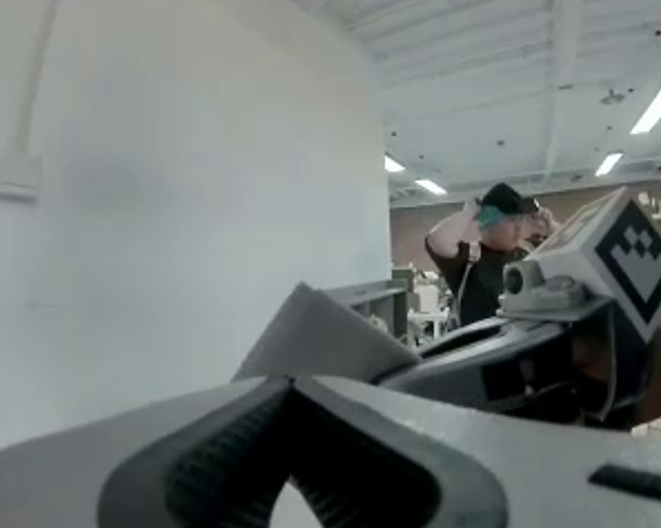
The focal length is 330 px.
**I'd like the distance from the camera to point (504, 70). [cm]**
Roughly 232.4 centimetres

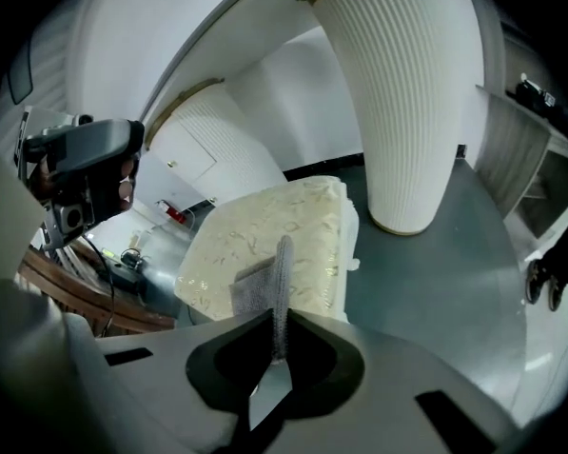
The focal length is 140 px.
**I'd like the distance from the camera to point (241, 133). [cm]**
Roughly 49.6 centimetres

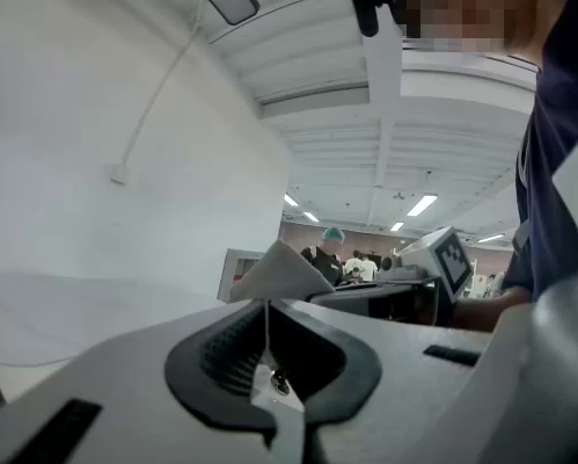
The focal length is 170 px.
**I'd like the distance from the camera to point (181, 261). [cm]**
Roughly 110.3 centimetres

